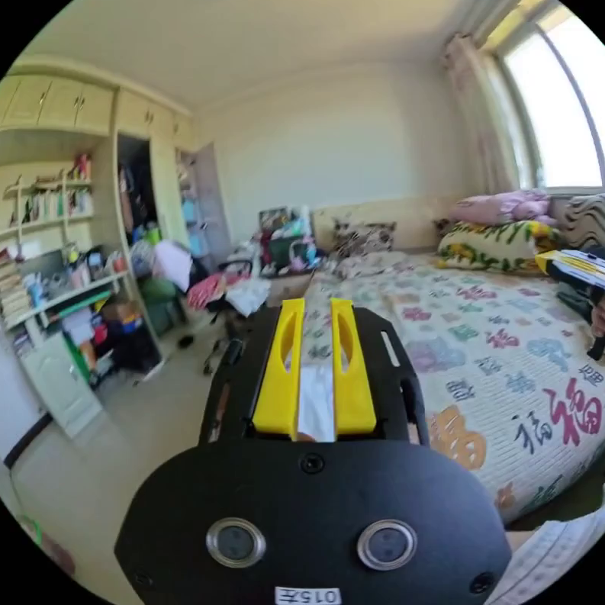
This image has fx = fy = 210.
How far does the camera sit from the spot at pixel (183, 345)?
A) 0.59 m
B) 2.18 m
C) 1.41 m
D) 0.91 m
B) 2.18 m
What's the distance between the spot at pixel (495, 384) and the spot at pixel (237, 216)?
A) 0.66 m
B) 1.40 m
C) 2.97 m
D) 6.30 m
C) 2.97 m
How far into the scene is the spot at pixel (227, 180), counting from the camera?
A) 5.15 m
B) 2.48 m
B) 2.48 m
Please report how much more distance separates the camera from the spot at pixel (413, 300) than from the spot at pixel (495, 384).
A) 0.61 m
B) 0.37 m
A) 0.61 m
